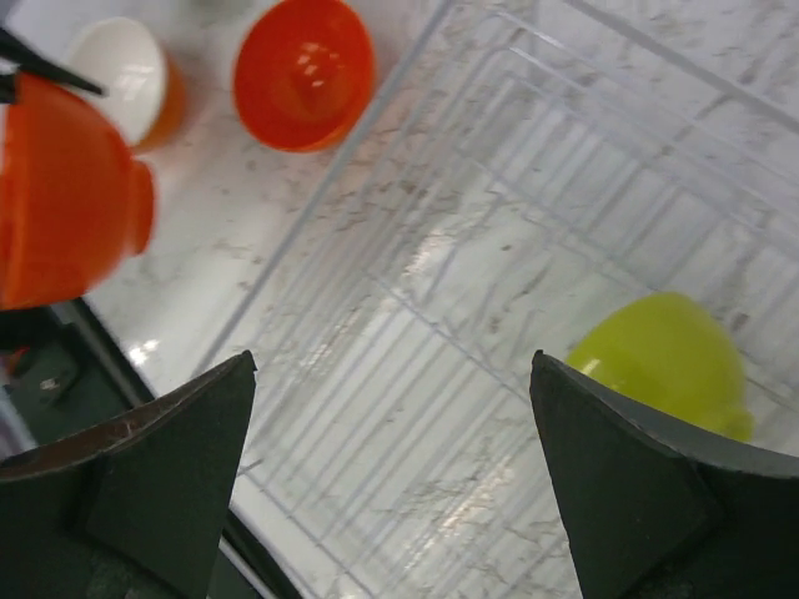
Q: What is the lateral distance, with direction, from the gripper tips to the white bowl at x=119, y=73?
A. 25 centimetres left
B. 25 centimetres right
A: A.
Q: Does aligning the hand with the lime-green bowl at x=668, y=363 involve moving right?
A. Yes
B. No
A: A.
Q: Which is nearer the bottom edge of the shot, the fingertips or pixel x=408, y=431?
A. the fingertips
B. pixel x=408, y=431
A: B.
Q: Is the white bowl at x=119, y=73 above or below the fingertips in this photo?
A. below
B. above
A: B.
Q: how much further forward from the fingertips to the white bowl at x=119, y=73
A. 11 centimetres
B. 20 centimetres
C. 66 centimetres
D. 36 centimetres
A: D.
